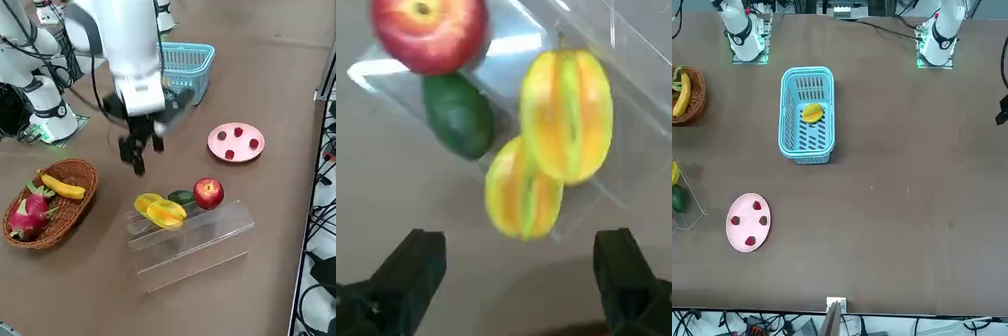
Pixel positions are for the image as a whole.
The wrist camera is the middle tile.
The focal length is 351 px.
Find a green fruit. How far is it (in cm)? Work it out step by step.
Position in the image: (460, 112)
Endpoints: (422, 79), (490, 146)
Span in pixels = sqrt((490 - 422)^2 + (146 - 79)^2) = 95 px
Actual span ≈ 8.6 cm
Distance from the camera = focal length * actual span / span in pixels = 351 * 8.6 / 95 = 31.8 cm
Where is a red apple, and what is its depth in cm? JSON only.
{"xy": [429, 15], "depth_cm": 22.0}
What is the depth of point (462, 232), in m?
0.41
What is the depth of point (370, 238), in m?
0.41
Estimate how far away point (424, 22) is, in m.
0.22
